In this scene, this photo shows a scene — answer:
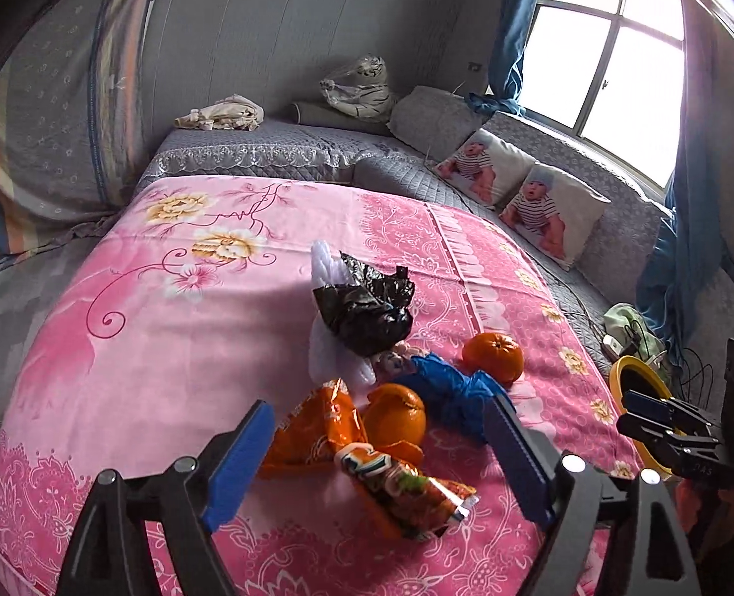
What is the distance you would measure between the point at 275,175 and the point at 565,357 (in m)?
1.275

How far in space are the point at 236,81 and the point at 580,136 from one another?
223.2cm

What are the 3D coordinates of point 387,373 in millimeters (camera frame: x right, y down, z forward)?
(18, 67, 263)

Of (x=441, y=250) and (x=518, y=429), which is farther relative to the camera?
(x=441, y=250)

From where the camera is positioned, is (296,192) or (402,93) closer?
(296,192)

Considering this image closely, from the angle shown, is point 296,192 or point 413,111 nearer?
point 296,192

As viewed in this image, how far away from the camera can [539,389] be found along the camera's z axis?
11.19 inches

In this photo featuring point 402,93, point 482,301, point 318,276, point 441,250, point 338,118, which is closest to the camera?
point 318,276

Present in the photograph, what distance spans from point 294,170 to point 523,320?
119.4 centimetres

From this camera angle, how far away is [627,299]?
0.883 meters

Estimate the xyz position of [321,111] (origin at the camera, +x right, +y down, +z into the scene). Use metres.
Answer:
(-0.313, -1.250, 1.744)

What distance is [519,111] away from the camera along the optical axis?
56.48 inches

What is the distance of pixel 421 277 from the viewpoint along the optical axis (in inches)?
15.22

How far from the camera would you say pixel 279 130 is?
144.9 centimetres

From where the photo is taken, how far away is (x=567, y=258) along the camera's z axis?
0.993 meters

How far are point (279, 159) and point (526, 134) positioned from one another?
4.058ft

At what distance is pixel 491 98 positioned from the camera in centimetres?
152.3

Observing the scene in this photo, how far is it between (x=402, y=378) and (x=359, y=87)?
7.077 feet

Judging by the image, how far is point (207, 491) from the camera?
2.39 inches

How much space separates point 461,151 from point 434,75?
4.434 feet

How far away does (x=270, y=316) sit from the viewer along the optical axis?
27.9 centimetres

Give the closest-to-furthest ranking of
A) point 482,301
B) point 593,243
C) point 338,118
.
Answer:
point 482,301 → point 593,243 → point 338,118

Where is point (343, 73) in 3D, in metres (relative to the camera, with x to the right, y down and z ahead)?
(-0.170, -1.497, 1.613)
